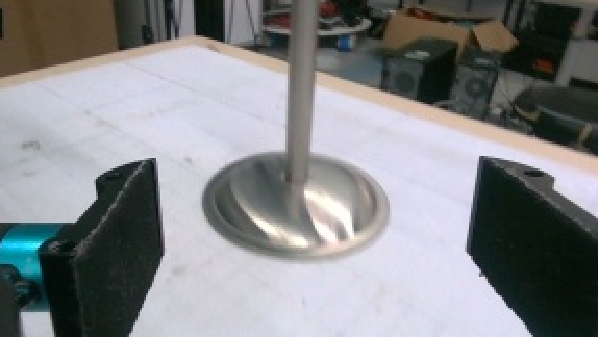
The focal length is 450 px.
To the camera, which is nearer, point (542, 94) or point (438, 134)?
point (438, 134)

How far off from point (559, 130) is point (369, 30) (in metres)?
2.416

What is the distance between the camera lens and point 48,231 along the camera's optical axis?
0.074 metres

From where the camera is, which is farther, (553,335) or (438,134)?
(438,134)

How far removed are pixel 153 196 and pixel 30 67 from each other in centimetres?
192.8

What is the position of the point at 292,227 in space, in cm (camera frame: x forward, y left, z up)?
(32.5, 0.5, -4.3)

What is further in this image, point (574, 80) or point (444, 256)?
point (574, 80)

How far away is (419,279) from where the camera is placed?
0.298 m

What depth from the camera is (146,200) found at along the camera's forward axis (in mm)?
91

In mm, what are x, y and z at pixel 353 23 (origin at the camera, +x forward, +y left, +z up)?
(3166, -370, 1002)

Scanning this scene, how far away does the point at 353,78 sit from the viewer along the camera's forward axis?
2.552 metres

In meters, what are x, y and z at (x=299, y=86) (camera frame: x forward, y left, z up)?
(0.314, 0.000, 0.057)

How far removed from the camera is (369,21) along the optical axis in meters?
3.251

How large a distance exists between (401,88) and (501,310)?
1606mm

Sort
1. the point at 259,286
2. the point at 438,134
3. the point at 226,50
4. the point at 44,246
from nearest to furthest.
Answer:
the point at 44,246, the point at 259,286, the point at 438,134, the point at 226,50

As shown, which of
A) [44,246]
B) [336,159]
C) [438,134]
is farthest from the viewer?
[438,134]

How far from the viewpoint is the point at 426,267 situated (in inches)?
12.15

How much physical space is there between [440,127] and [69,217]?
0.379 m

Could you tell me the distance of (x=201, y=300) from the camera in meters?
0.269

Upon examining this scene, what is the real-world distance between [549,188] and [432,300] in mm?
215

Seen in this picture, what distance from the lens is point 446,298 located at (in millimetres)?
285

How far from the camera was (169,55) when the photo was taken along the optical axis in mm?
685

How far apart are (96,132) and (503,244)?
17.32 inches
